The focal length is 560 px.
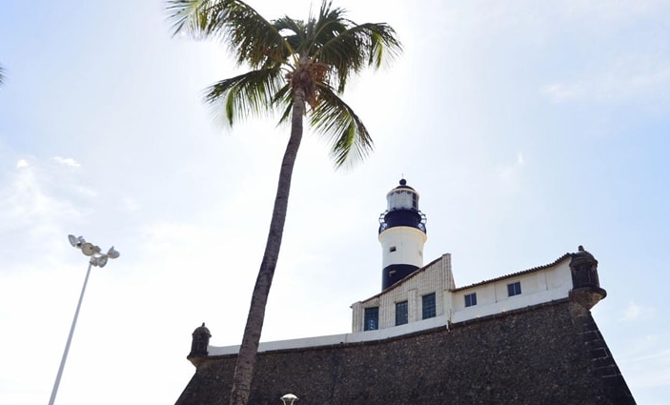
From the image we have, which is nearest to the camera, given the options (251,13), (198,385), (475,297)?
(251,13)

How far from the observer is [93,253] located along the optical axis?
14.6 m

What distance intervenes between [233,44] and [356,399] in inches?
783

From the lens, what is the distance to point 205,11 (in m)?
13.7

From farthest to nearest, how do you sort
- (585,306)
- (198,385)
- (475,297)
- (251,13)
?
(198,385), (475,297), (585,306), (251,13)

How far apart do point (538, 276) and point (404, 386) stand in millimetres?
8396

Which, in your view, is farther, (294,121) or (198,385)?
(198,385)

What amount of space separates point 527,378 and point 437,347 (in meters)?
5.20

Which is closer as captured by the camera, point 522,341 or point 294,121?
point 294,121

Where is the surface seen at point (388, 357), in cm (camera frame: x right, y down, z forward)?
(280, 812, 2879)

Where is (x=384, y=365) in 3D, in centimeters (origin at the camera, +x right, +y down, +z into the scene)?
(258, 848, 2863)

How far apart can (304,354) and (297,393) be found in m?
2.33

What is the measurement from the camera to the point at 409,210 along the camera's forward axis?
1532 inches

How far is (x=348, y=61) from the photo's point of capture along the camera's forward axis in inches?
589

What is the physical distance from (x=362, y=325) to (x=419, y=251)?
7959 millimetres

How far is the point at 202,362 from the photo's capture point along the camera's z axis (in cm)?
3383

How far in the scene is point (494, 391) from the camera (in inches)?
934

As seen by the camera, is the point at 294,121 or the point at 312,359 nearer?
the point at 294,121

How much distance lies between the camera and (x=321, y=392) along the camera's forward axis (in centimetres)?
2918

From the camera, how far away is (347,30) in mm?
14805

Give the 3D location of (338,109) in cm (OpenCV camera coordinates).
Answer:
(11, -258, 1546)

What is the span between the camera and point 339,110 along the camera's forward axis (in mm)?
15469

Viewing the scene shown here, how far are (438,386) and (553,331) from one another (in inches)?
235
